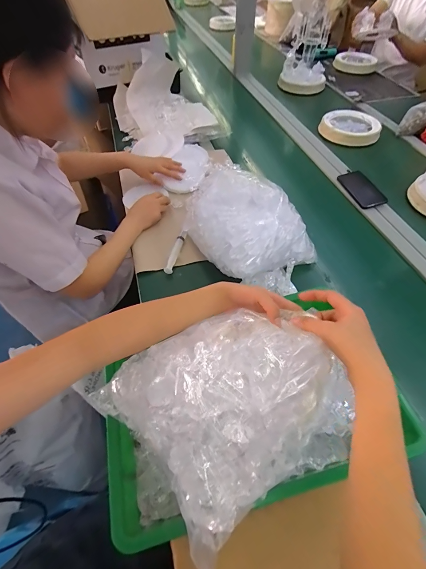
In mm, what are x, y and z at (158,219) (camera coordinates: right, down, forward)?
(-151, -179, 762)

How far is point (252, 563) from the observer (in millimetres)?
354

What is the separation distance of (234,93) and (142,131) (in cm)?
80.0

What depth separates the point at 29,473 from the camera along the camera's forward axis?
0.88 meters

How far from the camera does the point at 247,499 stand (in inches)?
10.81

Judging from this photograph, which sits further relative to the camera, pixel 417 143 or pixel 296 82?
pixel 296 82

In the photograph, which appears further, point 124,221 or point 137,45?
point 137,45

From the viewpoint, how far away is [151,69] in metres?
1.02

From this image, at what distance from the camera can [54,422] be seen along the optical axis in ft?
2.65

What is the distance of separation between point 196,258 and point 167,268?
10.0cm

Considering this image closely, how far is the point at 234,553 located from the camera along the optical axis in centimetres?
36.7

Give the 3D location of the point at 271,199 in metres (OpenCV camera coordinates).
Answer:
(0.126, -0.184, 0.604)

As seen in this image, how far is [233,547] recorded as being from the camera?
1.223 ft

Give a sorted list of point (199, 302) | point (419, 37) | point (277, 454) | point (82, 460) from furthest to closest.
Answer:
point (419, 37), point (82, 460), point (199, 302), point (277, 454)

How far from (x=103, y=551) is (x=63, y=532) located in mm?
86

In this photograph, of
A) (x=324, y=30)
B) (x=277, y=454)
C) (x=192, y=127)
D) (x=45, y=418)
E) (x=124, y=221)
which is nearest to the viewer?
(x=277, y=454)

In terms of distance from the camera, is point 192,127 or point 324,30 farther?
point 324,30

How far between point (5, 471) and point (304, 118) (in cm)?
189.5

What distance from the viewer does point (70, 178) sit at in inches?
32.55

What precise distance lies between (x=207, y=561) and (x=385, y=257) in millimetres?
1058

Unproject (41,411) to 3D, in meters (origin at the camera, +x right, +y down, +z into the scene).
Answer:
(-0.498, 0.366, 0.791)

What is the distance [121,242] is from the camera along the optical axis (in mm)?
677

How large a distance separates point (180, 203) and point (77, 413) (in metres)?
0.69
